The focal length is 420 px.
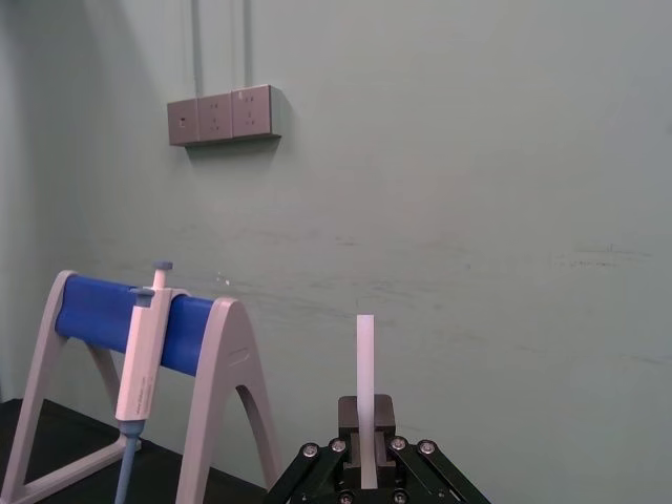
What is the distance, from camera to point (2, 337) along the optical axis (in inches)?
52.97

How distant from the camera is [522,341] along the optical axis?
621 millimetres

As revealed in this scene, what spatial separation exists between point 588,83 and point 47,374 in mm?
783

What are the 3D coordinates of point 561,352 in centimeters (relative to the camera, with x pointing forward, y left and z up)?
(59.8, -32.2, -13.6)

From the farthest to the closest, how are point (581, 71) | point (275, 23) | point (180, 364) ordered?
1. point (275, 23)
2. point (581, 71)
3. point (180, 364)

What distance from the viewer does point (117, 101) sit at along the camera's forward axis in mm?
971

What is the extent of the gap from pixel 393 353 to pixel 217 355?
424mm

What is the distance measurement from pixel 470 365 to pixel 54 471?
0.599 m

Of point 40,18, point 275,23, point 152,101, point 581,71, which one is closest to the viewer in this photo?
point 581,71

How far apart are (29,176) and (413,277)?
115.2 centimetres

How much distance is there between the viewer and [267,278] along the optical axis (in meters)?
0.824

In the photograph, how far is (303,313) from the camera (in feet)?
2.601

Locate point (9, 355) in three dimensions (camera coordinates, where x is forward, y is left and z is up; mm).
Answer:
(1338, 1078, -316)

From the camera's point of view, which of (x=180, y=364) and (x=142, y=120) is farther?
(x=142, y=120)

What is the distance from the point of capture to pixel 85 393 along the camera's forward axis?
117.9cm

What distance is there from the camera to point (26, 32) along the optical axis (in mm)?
1105

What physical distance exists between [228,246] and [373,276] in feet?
1.075

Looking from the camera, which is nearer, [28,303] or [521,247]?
[521,247]

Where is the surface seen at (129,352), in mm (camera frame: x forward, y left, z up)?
(373, 191, -85)

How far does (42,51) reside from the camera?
1085mm

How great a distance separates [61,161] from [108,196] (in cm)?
21.4

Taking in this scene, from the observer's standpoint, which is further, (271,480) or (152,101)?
(152,101)

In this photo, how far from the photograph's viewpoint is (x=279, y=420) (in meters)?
0.847
